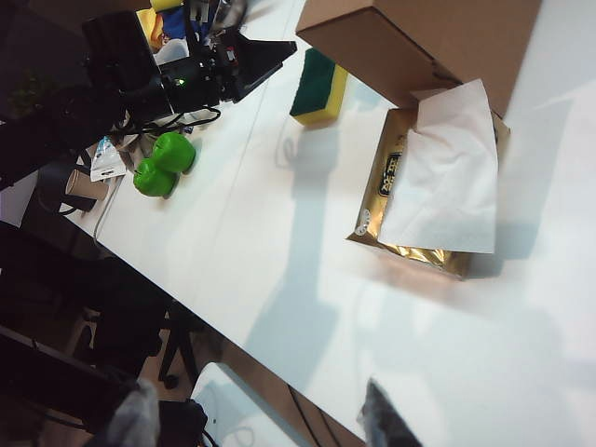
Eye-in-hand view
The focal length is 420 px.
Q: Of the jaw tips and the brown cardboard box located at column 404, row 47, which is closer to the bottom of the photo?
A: the jaw tips
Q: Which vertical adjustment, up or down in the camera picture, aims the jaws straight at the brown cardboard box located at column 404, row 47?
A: up
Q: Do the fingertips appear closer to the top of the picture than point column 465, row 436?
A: yes
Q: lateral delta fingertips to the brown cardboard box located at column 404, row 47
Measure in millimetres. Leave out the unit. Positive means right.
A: 75
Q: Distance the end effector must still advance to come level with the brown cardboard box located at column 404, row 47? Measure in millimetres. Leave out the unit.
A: 262
